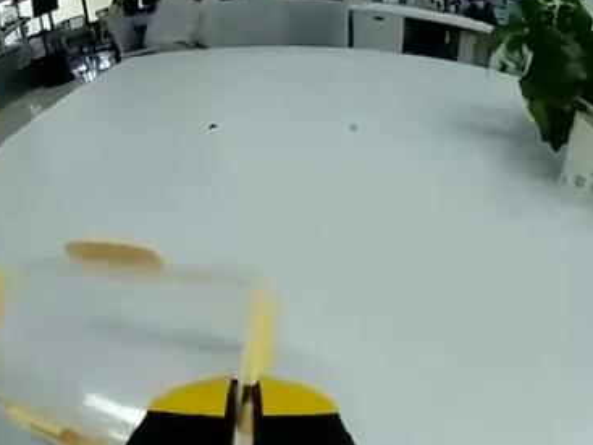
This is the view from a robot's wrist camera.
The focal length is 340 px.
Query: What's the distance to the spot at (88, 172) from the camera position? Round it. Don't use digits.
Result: Sixteen inches
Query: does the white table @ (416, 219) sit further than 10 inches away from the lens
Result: Yes
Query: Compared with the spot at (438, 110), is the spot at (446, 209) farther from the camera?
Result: No
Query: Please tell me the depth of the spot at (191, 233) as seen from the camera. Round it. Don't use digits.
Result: Twelve inches
